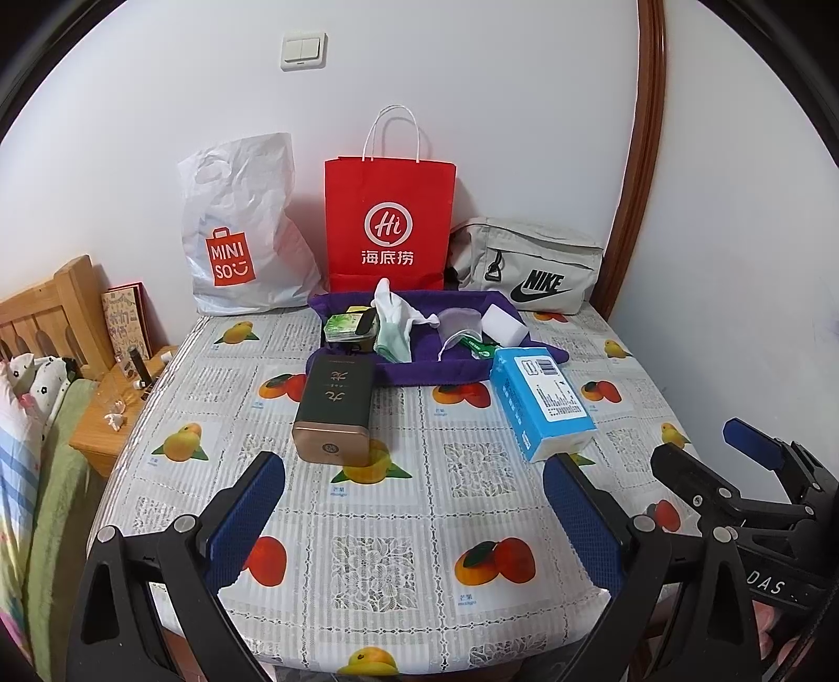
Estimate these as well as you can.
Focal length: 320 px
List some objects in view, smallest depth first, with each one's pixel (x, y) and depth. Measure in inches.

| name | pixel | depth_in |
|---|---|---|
| blue white box | [546, 417] | 13.9 |
| purple fabric tray | [457, 366] | 17.6 |
| white plastic bag | [243, 253] | 17.7 |
| red paper bag | [230, 260] | 17.8 |
| white glove | [396, 317] | 18.8 |
| green packet | [480, 350] | 19.1 |
| white sponge | [497, 324] | 20.4 |
| red paper bag | [390, 218] | 20.9 |
| white face mask | [455, 324] | 21.3 |
| white Nike bag | [540, 267] | 23.6 |

